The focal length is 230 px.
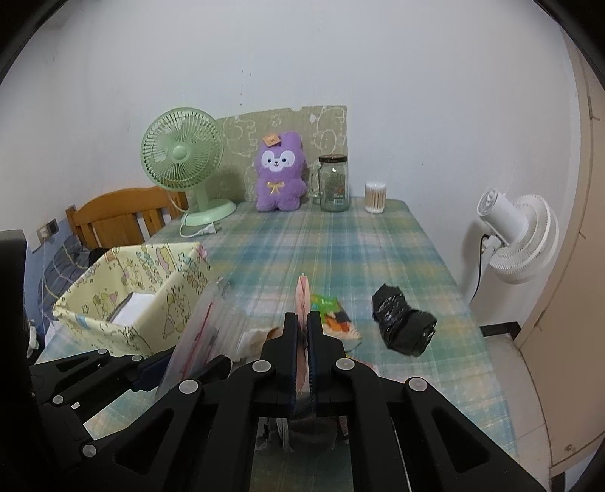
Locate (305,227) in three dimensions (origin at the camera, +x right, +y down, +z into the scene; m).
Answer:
(0.011, -0.074, 0.522)

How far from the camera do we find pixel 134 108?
1.846 ft

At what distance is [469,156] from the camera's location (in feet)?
1.759

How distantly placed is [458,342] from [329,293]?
19.1 centimetres

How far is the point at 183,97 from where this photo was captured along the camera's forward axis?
0.550 m

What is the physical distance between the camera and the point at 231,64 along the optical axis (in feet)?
1.610

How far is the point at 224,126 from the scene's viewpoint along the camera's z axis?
605 millimetres

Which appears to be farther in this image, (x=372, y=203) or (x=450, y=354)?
(x=372, y=203)

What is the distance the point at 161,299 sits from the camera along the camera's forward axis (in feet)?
0.634

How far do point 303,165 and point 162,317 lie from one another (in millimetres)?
537

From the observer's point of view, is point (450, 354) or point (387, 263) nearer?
point (450, 354)

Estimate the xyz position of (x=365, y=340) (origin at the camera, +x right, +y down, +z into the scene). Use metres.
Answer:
(0.075, 0.092, 0.252)

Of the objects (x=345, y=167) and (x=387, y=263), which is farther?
(x=345, y=167)

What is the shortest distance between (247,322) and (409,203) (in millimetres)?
610

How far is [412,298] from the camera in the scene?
0.299m

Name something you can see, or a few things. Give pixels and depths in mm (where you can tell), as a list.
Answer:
- orange-green tissue pack (335,322): 241 mm
- flat pink packet (302,298)

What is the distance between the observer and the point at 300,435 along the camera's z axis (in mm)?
139

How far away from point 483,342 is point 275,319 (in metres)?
0.276
